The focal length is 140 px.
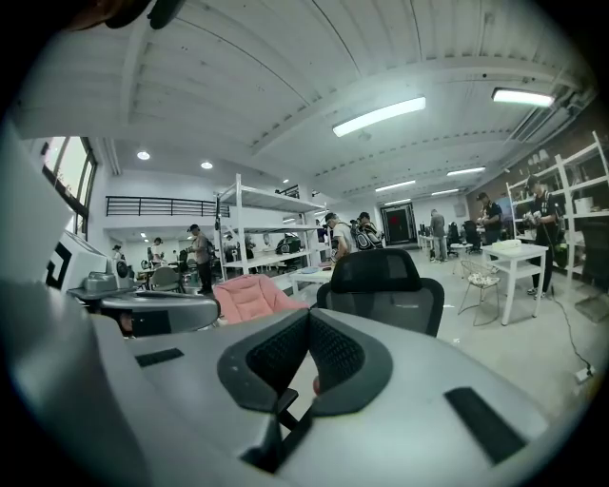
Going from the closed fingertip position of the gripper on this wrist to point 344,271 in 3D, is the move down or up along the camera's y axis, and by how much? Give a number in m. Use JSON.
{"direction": "down", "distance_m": 0.086}

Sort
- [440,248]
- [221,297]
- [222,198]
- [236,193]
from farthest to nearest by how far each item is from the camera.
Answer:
1. [440,248]
2. [222,198]
3. [236,193]
4. [221,297]

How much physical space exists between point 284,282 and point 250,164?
2190 millimetres

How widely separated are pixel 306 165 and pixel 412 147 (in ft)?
7.99

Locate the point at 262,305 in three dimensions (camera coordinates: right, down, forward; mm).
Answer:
(-472, 704, 1395)

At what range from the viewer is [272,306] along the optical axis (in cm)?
144.4

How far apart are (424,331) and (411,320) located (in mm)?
74

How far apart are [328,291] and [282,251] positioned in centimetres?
167.8

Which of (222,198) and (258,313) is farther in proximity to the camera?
(222,198)

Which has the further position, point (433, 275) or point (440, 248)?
point (440, 248)

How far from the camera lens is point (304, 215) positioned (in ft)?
11.15

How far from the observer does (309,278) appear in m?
1.77

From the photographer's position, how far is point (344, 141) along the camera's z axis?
2362 millimetres

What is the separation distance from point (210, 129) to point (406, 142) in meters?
3.59

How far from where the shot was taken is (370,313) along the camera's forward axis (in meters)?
0.55

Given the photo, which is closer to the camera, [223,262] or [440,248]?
[223,262]

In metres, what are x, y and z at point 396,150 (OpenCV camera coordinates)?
(1.977, -1.959, 2.581)

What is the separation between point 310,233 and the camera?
3.36 meters

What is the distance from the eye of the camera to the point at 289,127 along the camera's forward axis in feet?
5.56

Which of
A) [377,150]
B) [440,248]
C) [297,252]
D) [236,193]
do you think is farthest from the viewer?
[440,248]

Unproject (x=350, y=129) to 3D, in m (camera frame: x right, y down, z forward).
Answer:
(0.574, -1.442, 1.580)

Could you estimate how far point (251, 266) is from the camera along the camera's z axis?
4.843 feet

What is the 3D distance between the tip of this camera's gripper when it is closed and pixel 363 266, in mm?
531

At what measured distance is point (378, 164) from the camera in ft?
9.56

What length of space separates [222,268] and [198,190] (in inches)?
282.82

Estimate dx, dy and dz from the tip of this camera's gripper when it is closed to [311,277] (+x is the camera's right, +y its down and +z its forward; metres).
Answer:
(0.065, 0.425, 1.651)

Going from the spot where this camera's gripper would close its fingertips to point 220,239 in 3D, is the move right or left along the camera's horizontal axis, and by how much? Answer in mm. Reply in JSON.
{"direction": "left", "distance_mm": 1165}
